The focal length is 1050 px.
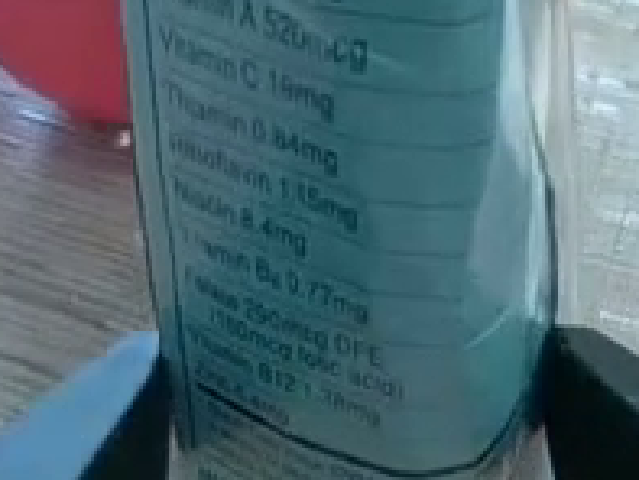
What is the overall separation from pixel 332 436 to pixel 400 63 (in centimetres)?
3.5

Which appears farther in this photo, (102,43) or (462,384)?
(102,43)

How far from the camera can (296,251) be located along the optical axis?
8.9cm

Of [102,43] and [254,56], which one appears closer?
[254,56]

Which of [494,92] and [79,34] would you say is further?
[79,34]

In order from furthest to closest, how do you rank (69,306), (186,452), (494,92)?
(69,306), (186,452), (494,92)

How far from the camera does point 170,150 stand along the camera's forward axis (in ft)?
0.305

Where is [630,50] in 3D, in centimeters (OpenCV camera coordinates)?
(12.2, -7.5, 41.9)

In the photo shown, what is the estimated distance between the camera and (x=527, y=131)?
87 millimetres

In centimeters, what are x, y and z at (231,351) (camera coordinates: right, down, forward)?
(-0.8, 1.0, 9.7)

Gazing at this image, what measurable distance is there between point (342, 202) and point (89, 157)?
26.1 cm

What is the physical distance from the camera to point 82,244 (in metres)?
0.299

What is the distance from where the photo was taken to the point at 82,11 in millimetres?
271

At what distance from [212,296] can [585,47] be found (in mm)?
353

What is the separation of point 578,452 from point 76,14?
0.209 m

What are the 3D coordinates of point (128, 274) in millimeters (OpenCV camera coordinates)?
(-53, 9, 290)

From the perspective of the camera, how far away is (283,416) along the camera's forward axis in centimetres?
9.7

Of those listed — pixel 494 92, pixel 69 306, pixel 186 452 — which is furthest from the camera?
pixel 69 306

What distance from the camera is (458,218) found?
87 mm

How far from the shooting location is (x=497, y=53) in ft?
0.268

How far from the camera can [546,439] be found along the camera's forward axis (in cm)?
10.6

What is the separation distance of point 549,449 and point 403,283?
32 millimetres
